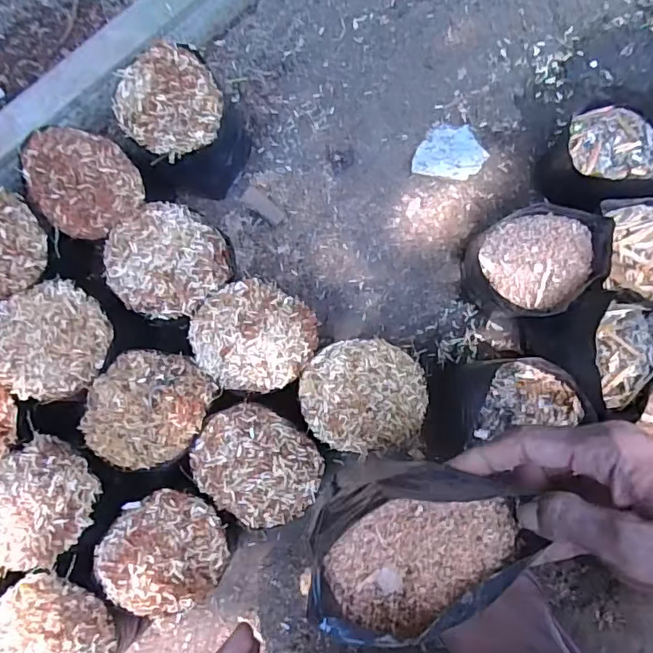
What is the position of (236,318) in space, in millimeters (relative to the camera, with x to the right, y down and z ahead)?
(-72, -6, 432)

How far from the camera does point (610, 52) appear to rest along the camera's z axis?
564 millimetres

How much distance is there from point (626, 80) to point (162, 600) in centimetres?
65.0

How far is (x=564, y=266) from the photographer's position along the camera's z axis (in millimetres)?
451

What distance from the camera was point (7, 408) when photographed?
0.416m

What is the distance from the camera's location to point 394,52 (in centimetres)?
55.5

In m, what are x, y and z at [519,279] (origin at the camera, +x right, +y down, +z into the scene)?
(0.163, -0.040, 0.455)

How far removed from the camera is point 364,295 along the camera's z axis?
20.94 inches

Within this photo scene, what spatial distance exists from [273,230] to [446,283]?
179mm

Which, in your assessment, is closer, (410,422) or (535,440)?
(535,440)

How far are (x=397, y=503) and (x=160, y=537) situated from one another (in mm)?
218

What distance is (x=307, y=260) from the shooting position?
540 millimetres

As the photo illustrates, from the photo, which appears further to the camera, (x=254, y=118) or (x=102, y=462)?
(x=254, y=118)

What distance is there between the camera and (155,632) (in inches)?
19.49

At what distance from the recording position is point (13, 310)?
41.9cm

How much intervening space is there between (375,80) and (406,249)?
180mm

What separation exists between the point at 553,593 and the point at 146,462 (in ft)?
1.230

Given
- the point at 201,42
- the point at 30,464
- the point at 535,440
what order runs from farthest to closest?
the point at 201,42 > the point at 30,464 > the point at 535,440

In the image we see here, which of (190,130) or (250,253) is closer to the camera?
(190,130)

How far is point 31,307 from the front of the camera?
41.7cm

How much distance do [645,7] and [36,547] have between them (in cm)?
76.1

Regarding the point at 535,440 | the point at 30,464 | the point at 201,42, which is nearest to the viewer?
the point at 535,440

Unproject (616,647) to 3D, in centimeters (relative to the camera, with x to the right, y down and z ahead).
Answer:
(25.6, 28.3, 47.7)
